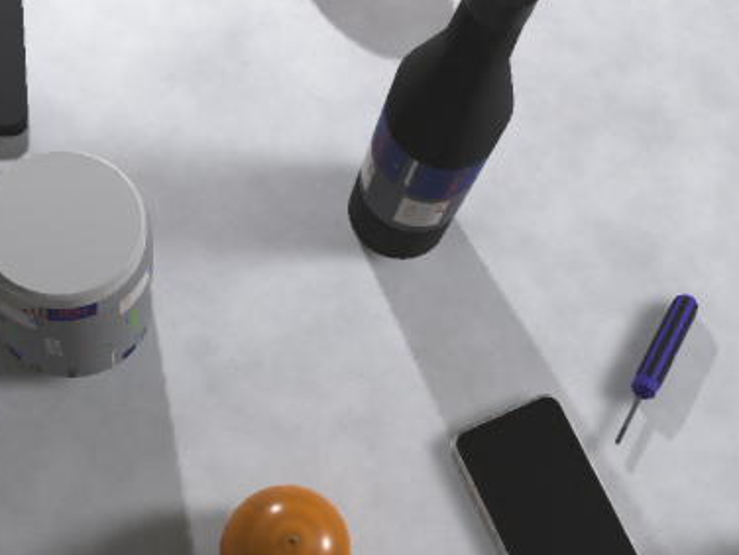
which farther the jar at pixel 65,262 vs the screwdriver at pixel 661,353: screwdriver
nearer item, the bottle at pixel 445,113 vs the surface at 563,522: bottle at pixel 445,113
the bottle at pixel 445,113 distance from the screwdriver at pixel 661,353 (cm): 22.2
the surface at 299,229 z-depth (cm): 66.8
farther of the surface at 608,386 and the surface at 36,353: surface at 608,386
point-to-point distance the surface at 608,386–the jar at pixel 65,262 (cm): 31.9
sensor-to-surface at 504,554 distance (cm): 61.2
